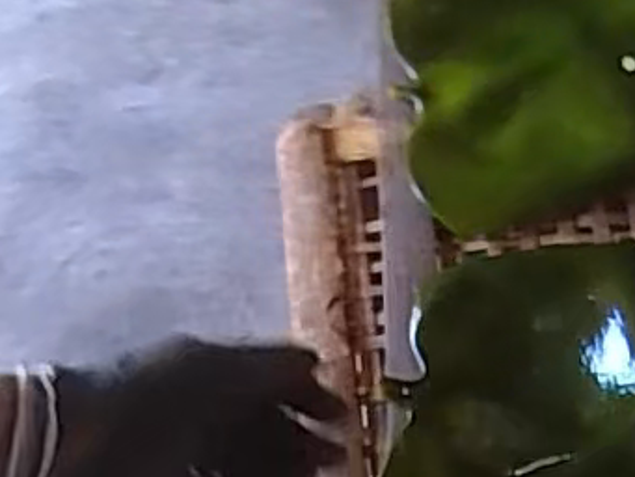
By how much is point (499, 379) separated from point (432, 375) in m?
0.036

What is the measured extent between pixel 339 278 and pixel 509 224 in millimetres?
122

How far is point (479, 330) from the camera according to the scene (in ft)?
2.002

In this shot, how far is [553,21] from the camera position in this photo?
0.737 m

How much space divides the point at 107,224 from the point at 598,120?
1.312m

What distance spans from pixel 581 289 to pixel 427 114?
0.578 ft

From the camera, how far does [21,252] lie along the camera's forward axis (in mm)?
1905

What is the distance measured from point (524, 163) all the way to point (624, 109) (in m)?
0.075

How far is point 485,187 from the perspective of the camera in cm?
68.1

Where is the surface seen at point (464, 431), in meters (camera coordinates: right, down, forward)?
(0.079, 0.103, 0.585)

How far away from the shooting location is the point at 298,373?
573 millimetres

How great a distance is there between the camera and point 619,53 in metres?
0.699

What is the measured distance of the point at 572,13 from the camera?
0.720m

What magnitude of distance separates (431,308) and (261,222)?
1.248 meters

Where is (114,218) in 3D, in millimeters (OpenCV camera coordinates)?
(-324, -33, 1902)

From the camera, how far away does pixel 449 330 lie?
0.614 metres

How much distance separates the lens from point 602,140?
0.672 metres

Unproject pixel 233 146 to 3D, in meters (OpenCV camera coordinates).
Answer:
(-0.139, -0.161, 1.967)
